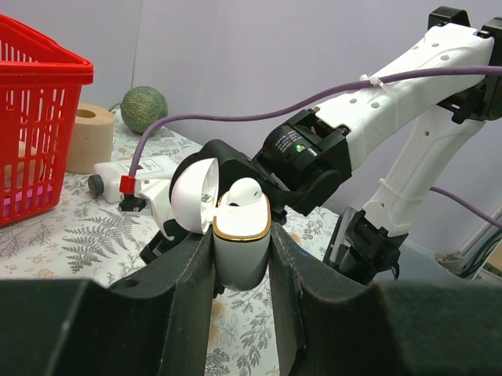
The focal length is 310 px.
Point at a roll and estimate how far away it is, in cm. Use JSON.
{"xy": [91, 145], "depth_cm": 57.1}
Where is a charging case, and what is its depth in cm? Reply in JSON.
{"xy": [241, 227], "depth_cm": 11.7}
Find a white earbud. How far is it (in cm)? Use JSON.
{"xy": [245, 192], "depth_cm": 13.7}
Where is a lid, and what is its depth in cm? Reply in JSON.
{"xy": [194, 196], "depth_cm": 11.0}
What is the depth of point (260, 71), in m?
0.784
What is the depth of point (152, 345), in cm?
5.5
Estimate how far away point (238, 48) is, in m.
0.785
